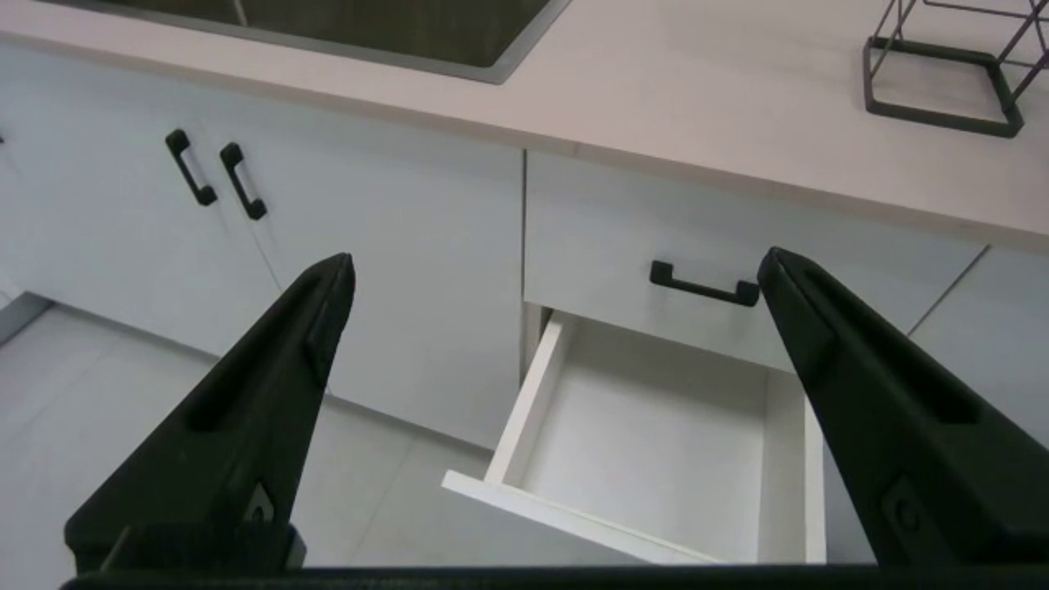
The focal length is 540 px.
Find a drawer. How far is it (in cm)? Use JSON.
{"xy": [658, 459], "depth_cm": 69.3}
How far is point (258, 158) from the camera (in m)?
0.604
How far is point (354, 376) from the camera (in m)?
0.902
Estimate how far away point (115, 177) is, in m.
0.727
